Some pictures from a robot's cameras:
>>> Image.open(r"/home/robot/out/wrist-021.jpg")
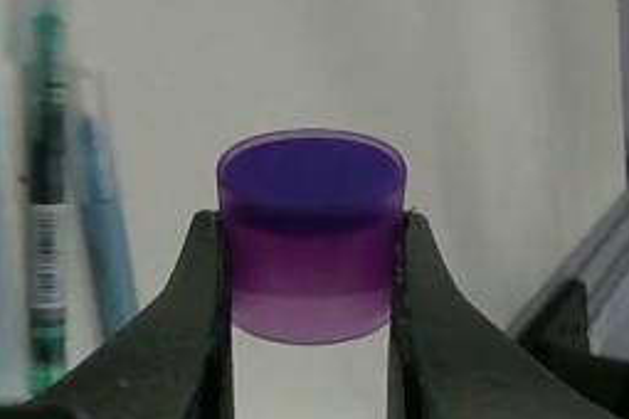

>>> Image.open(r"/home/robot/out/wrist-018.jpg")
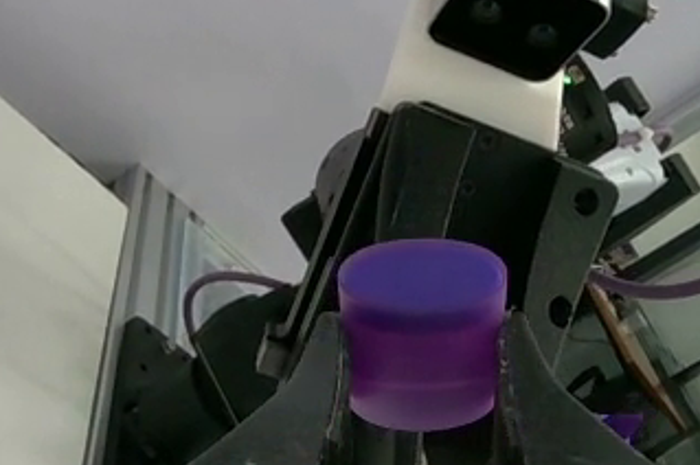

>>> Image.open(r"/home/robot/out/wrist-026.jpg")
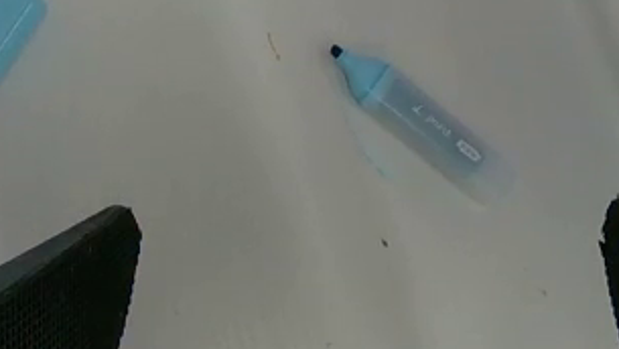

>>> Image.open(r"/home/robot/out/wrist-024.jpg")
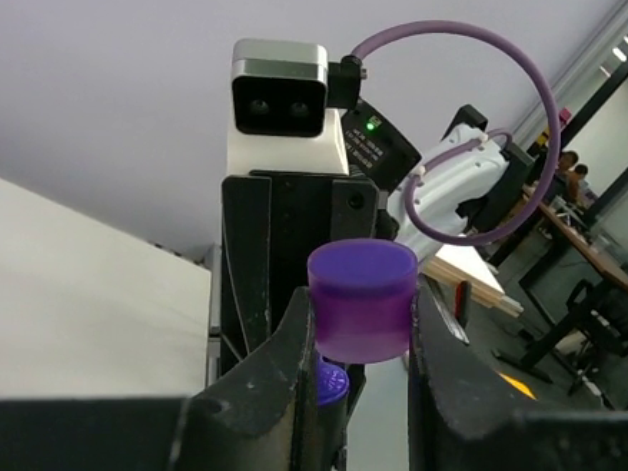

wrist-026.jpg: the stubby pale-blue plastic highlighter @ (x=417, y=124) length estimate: 10.5 centimeters.
